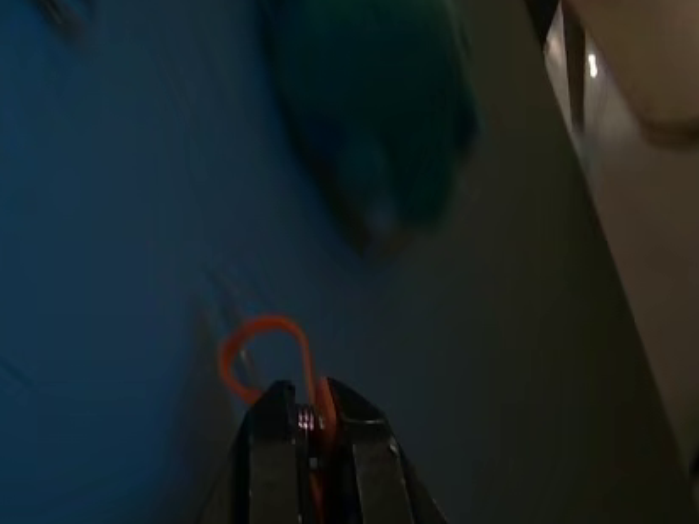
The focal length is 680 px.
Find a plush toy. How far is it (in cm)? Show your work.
Location: (365, 41)
Endpoints: (286, 111), (464, 55)
Size in the image = sqrt((464 - 286)^2 + (111 - 55)^2) = 187 px
Actual size ≈ 5.7 cm
Distance from the camera = focal length * actual size / size in the image = 680 * 5.7 / 187 = 20.7 cm
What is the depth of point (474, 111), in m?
0.222
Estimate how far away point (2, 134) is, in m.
0.133
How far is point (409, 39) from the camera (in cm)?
19.9
